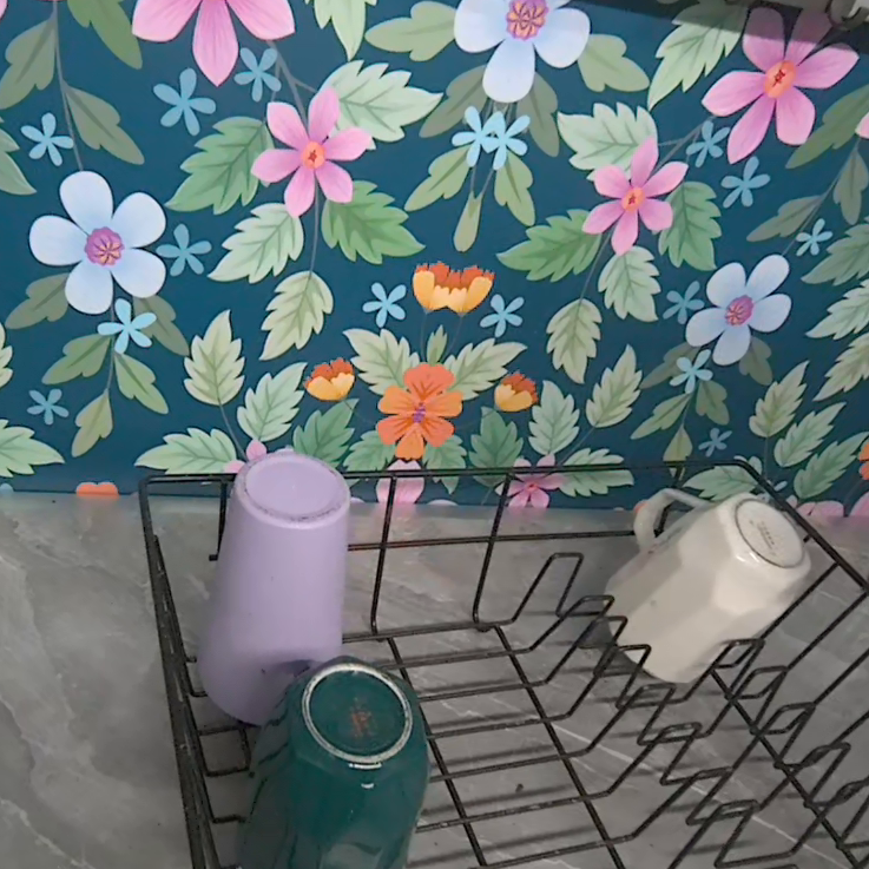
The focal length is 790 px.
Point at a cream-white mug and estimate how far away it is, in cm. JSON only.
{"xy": [718, 570], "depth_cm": 46.2}
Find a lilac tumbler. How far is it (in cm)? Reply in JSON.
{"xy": [278, 585], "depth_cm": 39.1}
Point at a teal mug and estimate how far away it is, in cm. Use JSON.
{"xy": [341, 757], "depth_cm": 31.6}
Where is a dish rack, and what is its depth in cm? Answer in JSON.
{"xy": [805, 821], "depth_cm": 50.0}
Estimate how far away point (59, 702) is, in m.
0.47
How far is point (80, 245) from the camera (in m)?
0.53
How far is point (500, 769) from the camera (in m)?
0.49
